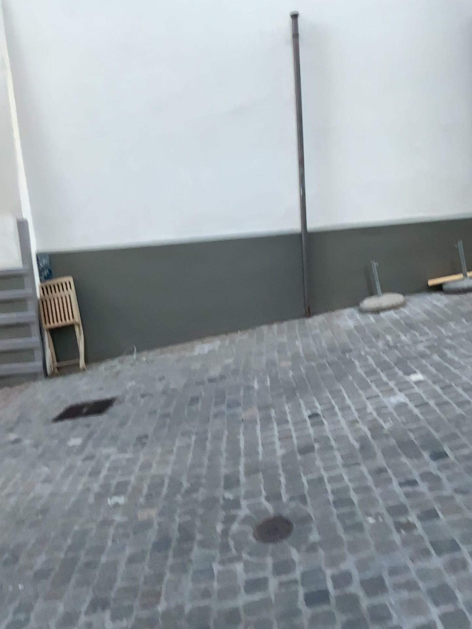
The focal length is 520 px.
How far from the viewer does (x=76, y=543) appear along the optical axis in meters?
2.57

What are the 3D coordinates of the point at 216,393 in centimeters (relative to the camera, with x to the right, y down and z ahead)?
(-15, 70, 426)

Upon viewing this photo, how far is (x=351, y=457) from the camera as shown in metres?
2.76

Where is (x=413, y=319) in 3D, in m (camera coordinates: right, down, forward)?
(1.67, 0.11, 4.91)

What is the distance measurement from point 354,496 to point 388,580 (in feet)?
1.77

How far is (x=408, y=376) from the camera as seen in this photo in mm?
3625

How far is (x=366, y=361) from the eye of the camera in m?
4.14

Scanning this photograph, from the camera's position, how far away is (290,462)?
2.87 meters

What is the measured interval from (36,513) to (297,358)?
2474mm

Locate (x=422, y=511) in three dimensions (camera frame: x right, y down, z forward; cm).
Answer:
(80, 86, 222)

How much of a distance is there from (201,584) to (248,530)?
1.14ft

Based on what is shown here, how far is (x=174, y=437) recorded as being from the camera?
355 cm

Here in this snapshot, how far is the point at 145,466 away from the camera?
321 centimetres

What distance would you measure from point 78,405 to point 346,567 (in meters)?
3.33

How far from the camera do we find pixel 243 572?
2.11 meters

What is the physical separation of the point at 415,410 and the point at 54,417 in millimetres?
3034

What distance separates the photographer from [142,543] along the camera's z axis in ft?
8.02

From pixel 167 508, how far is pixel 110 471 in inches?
27.9
